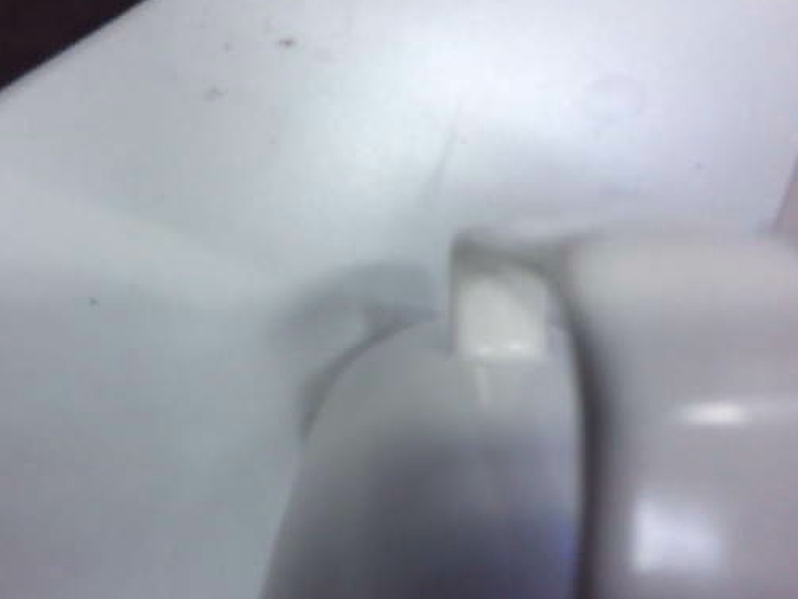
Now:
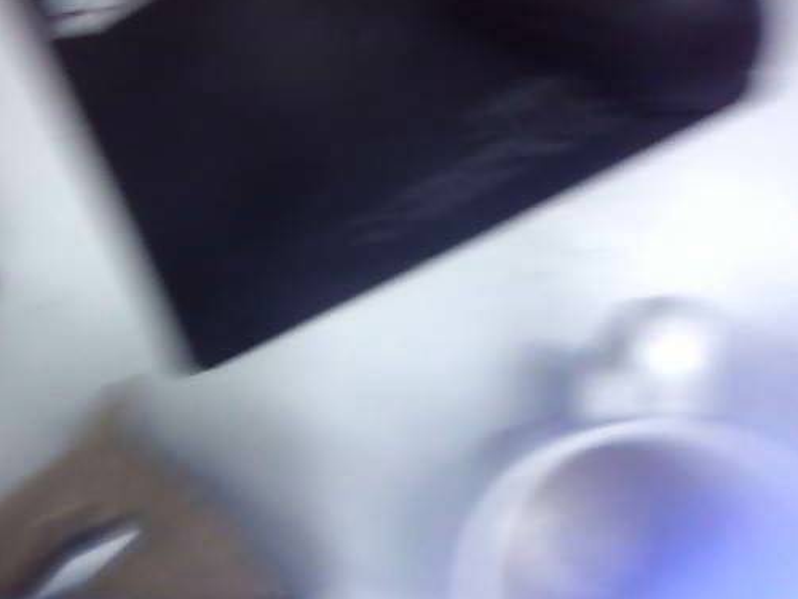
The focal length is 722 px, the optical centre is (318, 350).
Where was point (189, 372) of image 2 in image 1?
out of view
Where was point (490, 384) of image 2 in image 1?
[168, 302]
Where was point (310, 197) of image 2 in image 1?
out of view
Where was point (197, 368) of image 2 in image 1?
out of view
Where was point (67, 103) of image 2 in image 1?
out of view
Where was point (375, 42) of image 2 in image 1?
out of view
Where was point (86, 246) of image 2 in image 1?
out of view
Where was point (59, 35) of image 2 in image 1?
out of view
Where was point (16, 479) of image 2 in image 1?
out of view
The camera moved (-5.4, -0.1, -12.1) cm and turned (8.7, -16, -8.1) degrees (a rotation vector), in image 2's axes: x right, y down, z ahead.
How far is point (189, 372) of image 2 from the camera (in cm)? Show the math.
Match in image 1: out of view, so can't triangulate
Depth: about 29.8 cm
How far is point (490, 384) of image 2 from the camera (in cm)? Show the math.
Match in image 1: (168, 302)
Lens distortion: small
With the camera's turn undone = (168, 302) rotated by (-8.7, 16, 8.1) degrees = (372, 406)
Shift in x = 372 - 490 = -118 px
Pixels from centre = 372 - 318 = 54 px
Depth = (focal length * move right - pixels from centre * move ahead) / shift = (722 * (-5.4) - 54 * (-12.1)) / (-118) = (-3898.8 - (-653.4)) / (-118) = -3245.4 / (-118) = 27.5 cm
